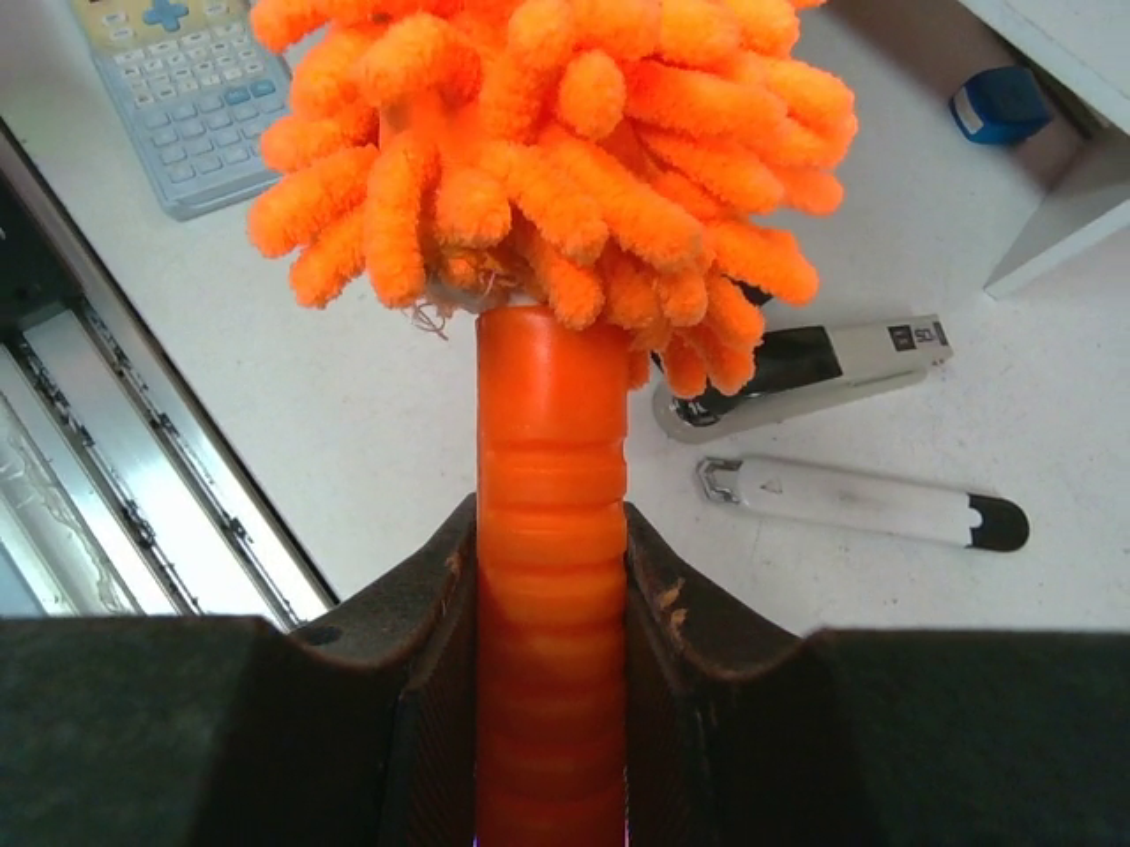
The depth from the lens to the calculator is 13 inches.
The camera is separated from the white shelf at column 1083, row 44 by 12 inches.
